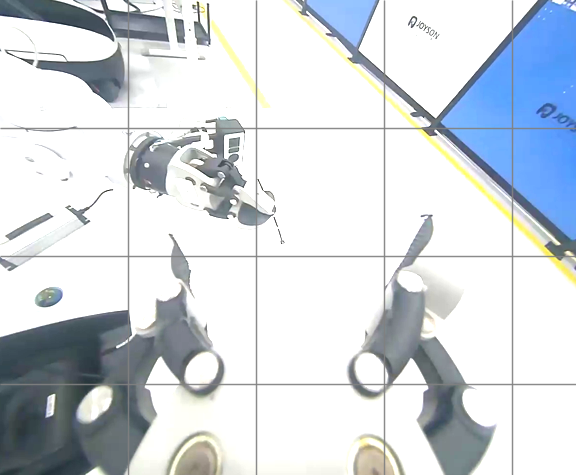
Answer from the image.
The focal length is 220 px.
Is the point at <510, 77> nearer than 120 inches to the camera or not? yes
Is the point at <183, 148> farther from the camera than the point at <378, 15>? no
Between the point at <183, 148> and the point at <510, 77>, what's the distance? 86.1 inches
